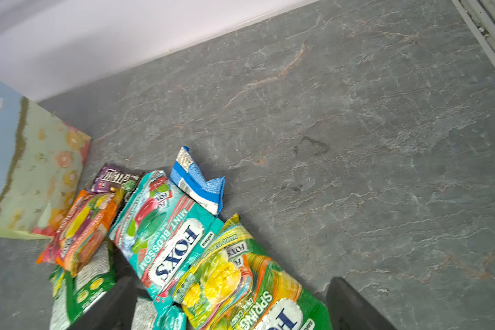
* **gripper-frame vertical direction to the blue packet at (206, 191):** down
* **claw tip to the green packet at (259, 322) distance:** 187 mm
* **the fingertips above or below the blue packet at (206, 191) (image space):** below
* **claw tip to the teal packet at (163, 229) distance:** 256 mm
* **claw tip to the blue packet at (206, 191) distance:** 233 mm
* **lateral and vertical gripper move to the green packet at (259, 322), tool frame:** right 32 mm and down 164 mm
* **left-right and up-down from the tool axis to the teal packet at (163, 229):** left 97 mm and down 140 mm
